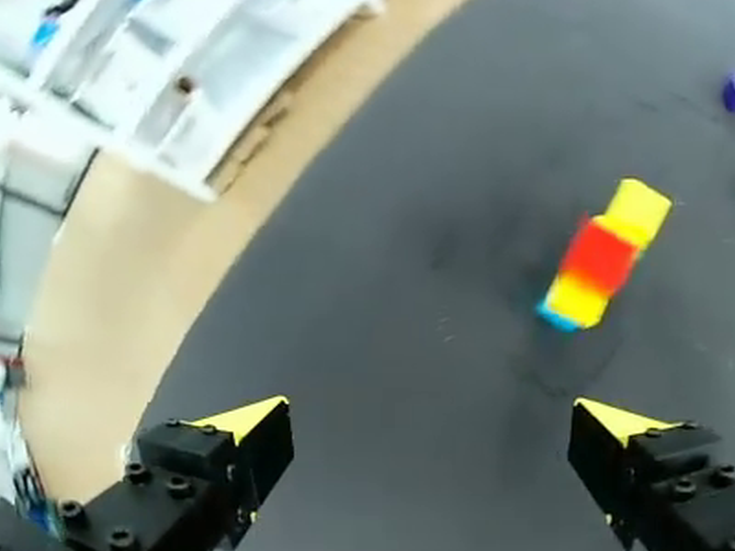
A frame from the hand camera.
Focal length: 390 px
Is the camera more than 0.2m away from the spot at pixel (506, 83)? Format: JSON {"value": true}
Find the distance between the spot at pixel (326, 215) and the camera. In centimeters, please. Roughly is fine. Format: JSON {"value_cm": 38}
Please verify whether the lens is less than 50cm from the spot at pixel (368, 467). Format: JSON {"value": true}
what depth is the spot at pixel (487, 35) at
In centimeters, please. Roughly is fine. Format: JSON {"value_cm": 35}
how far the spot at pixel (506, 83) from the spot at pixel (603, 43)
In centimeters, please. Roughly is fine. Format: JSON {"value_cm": 13}
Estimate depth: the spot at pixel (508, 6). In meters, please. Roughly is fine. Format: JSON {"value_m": 0.35}
